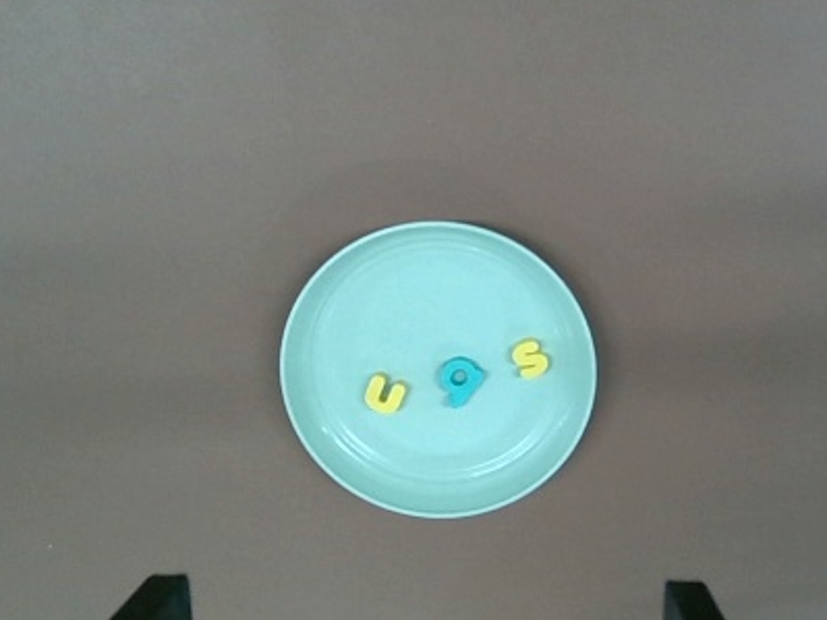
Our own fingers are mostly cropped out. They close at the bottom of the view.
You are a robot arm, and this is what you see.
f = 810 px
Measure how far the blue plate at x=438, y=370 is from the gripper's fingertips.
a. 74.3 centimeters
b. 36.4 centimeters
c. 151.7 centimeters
b
